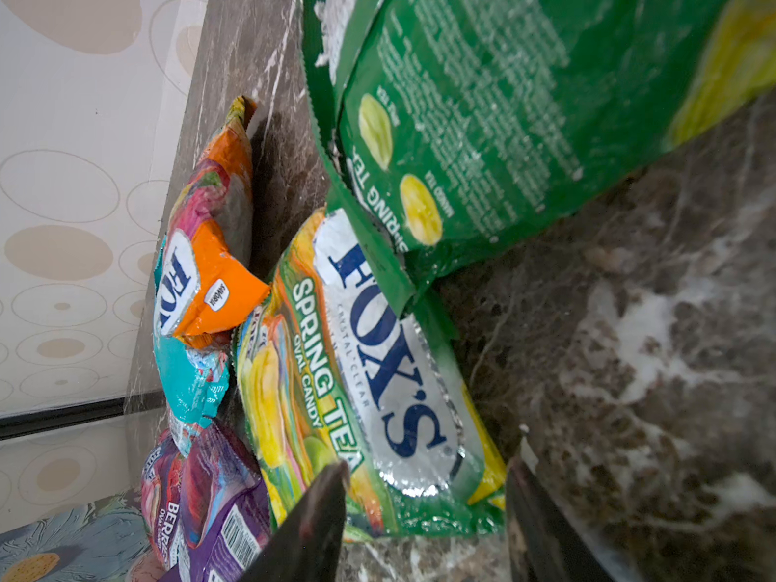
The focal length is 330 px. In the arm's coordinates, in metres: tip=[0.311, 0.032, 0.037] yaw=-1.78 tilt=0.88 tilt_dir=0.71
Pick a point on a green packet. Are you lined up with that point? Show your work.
Green packet: pixel (489, 109)
Going straight down, the gripper lands at: (429, 475)
Error right in the image ≈ 0.029 m
Error up in the image ≈ 0.085 m
Image right, in the arm's axes = (cos(yaw), sin(yaw)) = (cos(-1.78), sin(-1.78)) = (-0.208, -0.978)
Image up, in the arm's axes = (-sin(yaw), cos(yaw)) = (0.978, -0.208)
Move = error right × image right + error up × image up = 0.029 × (-0.208, -0.978) + 0.085 × (0.978, -0.208) = (0.077, -0.046) m
Goal = tip + move = (0.311, 0.032) + (0.077, -0.046) = (0.388, -0.014) m
Length of the move = √(0.077² + (-0.046)²) = 0.090 m
Lined up (within 0.02 m)? 0.090 ≥ 0.02, so no
